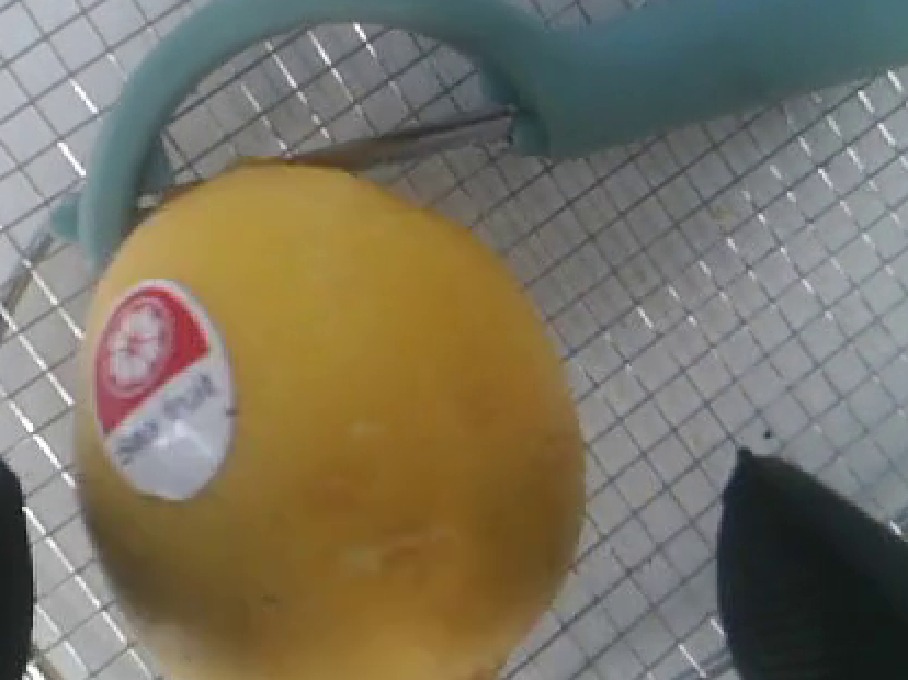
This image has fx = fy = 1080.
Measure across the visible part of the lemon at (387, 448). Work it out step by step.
Actual size ≈ 5.3 cm
Endpoints: (77, 448), (582, 448)
Apparent size = 582 − 77 = 505 px
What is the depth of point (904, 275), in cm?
17.5
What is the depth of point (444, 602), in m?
0.101
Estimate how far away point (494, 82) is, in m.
0.150
